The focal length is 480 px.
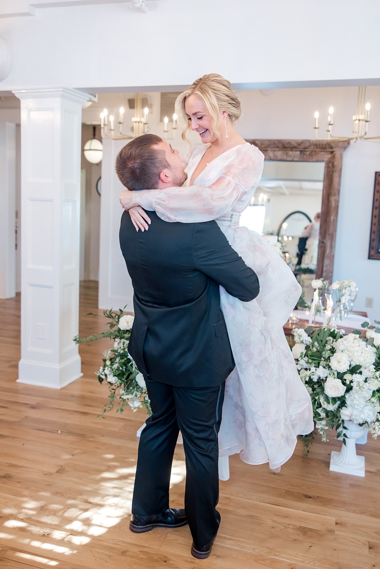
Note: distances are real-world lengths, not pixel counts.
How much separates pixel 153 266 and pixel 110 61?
86.3 inches

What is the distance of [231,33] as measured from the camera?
2.87 m

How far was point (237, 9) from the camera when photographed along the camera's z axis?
285 cm

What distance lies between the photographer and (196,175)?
6.40ft

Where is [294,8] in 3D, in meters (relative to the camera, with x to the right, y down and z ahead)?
(0.60, -1.58, 2.75)

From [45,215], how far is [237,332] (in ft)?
7.25

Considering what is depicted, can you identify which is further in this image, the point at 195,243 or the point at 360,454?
the point at 360,454

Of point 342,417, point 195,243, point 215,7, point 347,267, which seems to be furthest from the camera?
point 347,267

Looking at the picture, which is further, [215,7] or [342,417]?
[215,7]

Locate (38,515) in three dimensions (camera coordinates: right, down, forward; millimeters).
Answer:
(-655, 997, 2066)

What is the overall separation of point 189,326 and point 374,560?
47.8 inches

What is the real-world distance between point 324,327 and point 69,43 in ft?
8.33

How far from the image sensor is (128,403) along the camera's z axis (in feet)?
9.80

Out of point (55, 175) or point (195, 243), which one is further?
point (55, 175)

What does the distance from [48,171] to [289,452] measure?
100.0 inches

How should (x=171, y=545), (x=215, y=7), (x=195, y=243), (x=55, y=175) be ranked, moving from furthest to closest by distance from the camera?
(x=55, y=175), (x=215, y=7), (x=171, y=545), (x=195, y=243)

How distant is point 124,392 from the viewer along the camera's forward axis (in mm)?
2633

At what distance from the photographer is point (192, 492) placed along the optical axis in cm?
179

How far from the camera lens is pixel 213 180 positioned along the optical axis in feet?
5.78

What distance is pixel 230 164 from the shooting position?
1758 millimetres

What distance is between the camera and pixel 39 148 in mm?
3439

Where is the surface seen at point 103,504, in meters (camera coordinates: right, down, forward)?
(-0.39, 1.00, 2.17)

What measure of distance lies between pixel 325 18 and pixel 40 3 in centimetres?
190
